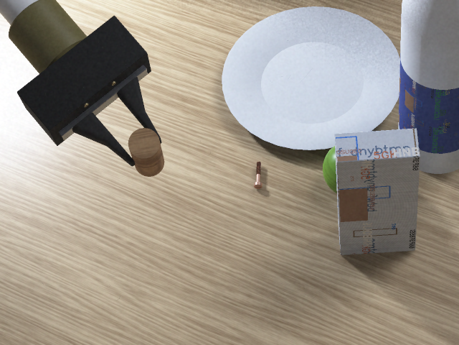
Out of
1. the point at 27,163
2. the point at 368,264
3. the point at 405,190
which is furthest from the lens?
the point at 27,163

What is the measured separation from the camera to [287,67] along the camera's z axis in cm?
157.7

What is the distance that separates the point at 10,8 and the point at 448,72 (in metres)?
0.442

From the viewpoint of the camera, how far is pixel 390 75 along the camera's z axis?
154.4cm

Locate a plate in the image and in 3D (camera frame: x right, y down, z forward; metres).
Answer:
(311,77), at (0.098, -0.113, 1.565)

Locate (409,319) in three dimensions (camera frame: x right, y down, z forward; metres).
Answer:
(0.188, 0.154, 1.381)

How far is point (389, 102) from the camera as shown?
4.989ft

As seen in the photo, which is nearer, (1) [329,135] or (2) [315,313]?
(2) [315,313]

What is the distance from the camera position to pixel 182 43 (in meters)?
1.617

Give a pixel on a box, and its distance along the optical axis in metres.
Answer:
(377, 190), 1.326 metres

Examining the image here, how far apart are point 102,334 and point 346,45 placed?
46.2 cm

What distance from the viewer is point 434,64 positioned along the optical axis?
131.9cm

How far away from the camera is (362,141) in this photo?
1293 millimetres

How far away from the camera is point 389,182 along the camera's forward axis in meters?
1.313

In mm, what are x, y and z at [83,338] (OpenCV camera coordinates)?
(-155, 176, 1404)

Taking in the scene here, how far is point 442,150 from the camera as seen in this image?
1.440 meters

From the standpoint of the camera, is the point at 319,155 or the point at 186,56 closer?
the point at 319,155

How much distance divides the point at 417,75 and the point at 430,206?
175 millimetres

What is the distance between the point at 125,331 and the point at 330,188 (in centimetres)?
27.5
